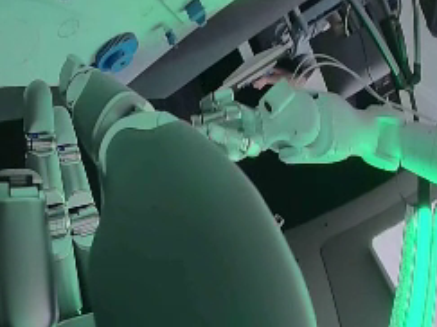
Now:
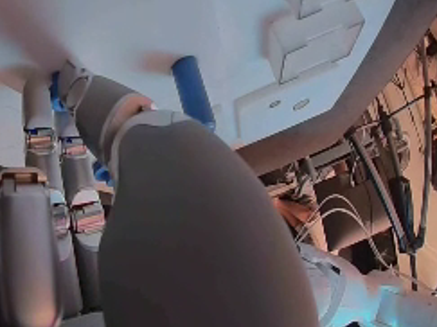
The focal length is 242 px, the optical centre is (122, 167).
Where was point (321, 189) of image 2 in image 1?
[317, 43]
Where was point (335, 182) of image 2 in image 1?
[330, 34]
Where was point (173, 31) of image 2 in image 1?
out of view
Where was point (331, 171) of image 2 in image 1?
[326, 24]
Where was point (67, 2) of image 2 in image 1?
out of view
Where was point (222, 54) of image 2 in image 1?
out of view
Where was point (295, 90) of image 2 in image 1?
out of view
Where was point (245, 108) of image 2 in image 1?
out of view
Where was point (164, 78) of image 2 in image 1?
out of view
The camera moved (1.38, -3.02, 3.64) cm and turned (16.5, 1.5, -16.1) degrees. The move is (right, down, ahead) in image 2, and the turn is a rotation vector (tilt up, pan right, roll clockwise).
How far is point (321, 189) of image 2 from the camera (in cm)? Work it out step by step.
Match in image 1: (317, 43)
Lens distortion: too large to triangulate
Estimated depth ≈ 112.7 cm
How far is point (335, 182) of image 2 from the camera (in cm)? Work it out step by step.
Match in image 1: (330, 34)
Lens distortion: too large to triangulate
Estimated depth ≈ 111.8 cm
